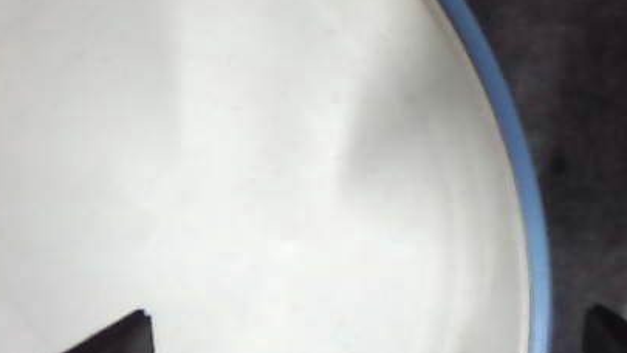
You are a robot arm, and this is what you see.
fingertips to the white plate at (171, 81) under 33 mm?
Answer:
Nope
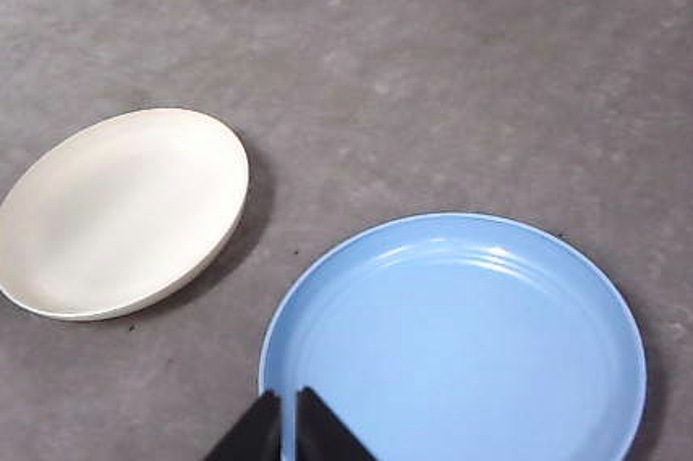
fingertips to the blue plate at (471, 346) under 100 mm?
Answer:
Nope
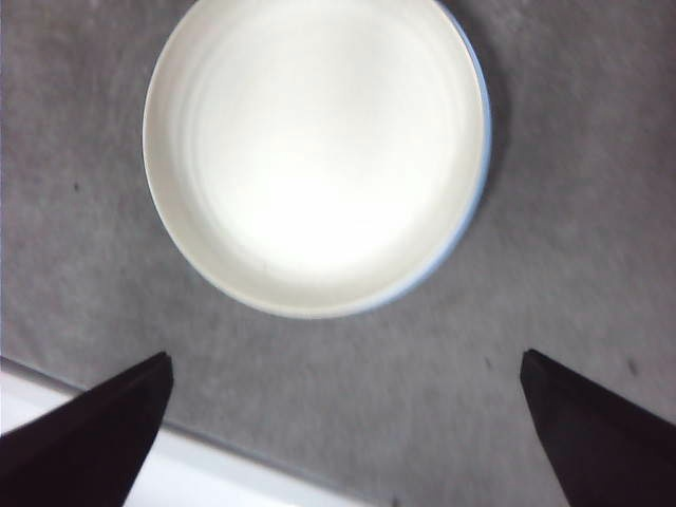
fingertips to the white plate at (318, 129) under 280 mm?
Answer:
Yep
